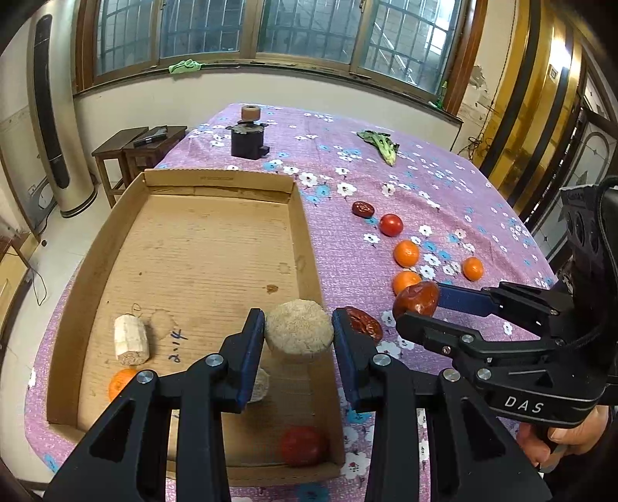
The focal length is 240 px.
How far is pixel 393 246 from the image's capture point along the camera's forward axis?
289 mm

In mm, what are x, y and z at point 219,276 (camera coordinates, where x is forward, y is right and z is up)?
(212, -72, -21)

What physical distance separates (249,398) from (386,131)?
0.788 metres

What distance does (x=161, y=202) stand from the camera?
0.866 ft

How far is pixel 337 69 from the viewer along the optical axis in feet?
3.577

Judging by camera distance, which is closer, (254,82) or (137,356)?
(137,356)

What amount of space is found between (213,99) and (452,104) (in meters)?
1.466

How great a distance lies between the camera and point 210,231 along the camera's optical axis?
0.248 metres

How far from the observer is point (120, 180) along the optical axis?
129.5 cm

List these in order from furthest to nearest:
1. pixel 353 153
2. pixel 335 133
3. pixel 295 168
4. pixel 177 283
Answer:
pixel 335 133
pixel 353 153
pixel 295 168
pixel 177 283

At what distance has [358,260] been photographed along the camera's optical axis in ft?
0.866

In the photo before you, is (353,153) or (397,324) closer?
(397,324)

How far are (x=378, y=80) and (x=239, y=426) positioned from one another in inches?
62.96

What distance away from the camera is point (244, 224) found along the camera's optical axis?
0.872 ft

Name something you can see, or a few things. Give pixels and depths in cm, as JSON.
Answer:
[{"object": "pale round mushroom", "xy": [299, 328], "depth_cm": 10.9}, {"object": "cardboard tray", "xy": [232, 177], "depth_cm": 27.6}]

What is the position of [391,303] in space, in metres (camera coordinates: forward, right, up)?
(0.228, 0.096, -0.052)

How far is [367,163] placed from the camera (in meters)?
0.451

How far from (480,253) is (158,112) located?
5.600 ft
